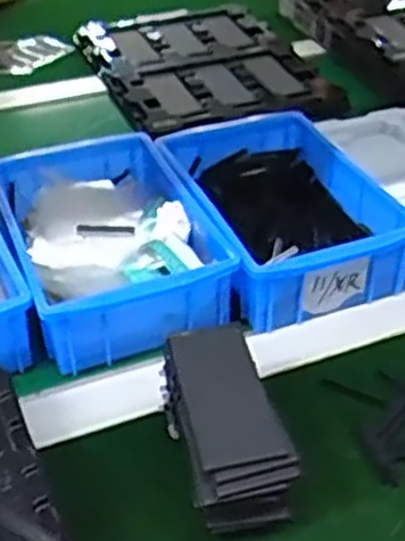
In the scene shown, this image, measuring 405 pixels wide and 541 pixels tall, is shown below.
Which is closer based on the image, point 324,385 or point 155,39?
point 324,385

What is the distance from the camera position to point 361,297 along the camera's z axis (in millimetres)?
575

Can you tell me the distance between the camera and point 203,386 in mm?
436

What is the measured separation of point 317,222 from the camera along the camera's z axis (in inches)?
25.19

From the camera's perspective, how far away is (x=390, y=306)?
57.9 centimetres

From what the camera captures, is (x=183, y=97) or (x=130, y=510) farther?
(x=183, y=97)

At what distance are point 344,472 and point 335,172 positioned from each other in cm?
28.1

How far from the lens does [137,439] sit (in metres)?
0.49

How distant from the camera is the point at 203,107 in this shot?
841 millimetres

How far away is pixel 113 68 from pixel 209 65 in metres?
0.11

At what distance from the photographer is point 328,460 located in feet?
1.49

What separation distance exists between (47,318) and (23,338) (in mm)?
36

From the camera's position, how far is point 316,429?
0.47 m

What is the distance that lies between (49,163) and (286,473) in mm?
355

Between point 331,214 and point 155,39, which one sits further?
point 155,39

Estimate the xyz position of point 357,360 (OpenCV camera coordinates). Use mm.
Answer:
(103, 60, 528)

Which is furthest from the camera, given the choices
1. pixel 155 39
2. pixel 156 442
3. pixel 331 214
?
pixel 155 39

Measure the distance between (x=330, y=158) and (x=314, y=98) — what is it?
0.651 ft

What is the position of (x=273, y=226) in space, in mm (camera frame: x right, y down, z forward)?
(57, -35, 633)

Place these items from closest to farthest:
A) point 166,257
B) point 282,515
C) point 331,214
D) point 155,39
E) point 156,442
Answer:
point 282,515, point 156,442, point 166,257, point 331,214, point 155,39

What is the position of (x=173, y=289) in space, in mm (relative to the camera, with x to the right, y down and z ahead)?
(-18, 12, 512)

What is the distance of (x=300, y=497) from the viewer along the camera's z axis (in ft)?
1.43

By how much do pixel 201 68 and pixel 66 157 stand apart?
297mm
